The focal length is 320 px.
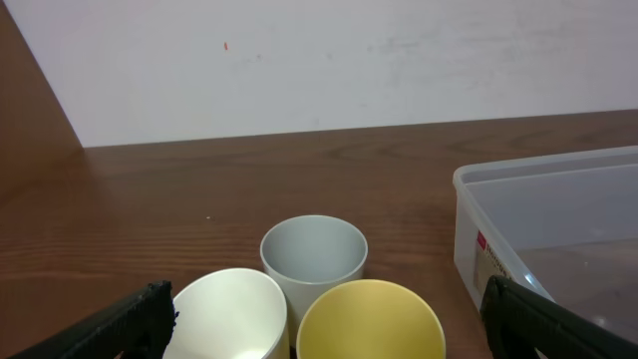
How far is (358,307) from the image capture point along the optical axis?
8.07 inches

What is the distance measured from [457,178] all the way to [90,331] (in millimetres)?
264

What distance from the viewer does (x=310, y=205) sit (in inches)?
16.37

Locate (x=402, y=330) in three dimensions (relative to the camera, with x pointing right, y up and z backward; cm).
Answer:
(4.9, -9.3, -19.9)

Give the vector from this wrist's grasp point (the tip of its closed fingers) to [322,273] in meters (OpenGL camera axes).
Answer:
(0.001, -0.047, -0.185)

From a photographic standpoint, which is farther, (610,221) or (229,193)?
(229,193)

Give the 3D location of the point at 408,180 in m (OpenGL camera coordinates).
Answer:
(0.118, -0.001, -0.444)

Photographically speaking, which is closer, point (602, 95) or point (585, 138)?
point (585, 138)

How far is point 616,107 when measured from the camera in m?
0.551

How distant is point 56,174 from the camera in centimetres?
56.9

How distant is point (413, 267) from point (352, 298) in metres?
0.133

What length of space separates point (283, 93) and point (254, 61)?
7.0 centimetres

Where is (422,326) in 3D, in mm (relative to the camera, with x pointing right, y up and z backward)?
(58, -85, -186)

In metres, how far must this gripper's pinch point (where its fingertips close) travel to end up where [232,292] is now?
0.147

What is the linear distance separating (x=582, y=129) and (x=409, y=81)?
288 mm

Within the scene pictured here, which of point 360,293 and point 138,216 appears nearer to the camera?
point 360,293

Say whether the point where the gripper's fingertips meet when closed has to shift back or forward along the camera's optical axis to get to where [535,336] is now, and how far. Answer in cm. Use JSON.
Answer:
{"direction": "back", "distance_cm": 2.8}

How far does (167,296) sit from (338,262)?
18.8 cm

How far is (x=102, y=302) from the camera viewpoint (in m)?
0.312

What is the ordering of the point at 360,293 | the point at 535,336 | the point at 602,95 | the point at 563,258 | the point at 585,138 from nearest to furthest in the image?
1. the point at 535,336
2. the point at 360,293
3. the point at 563,258
4. the point at 585,138
5. the point at 602,95

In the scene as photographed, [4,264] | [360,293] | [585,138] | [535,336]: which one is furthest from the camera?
[585,138]

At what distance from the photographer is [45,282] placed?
0.343 meters

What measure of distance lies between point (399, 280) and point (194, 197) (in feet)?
0.998

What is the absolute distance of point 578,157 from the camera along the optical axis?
27.7 cm

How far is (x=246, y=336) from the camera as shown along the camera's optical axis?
0.773 ft

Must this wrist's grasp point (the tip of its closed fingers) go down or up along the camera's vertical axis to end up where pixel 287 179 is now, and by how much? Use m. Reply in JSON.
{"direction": "up", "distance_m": 0.034}

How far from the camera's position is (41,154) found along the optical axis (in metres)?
0.577
